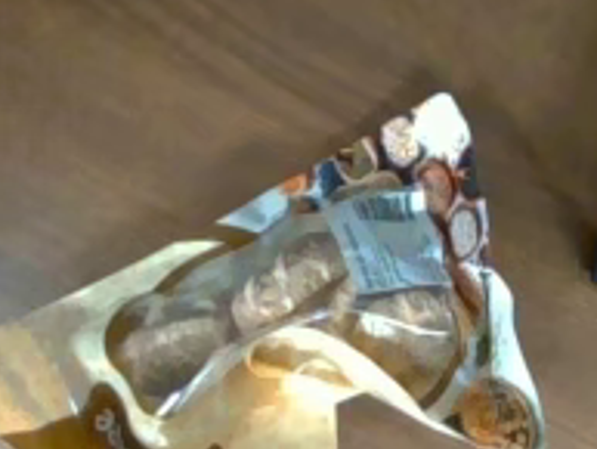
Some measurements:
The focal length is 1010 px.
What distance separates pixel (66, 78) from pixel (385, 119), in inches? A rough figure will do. 5 in
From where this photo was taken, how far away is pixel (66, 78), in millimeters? 412 mm
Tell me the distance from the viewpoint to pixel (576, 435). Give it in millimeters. 387 mm
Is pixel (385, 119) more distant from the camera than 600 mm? no
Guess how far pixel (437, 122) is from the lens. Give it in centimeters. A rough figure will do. 38 cm
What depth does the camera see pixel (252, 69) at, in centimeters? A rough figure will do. 40 cm
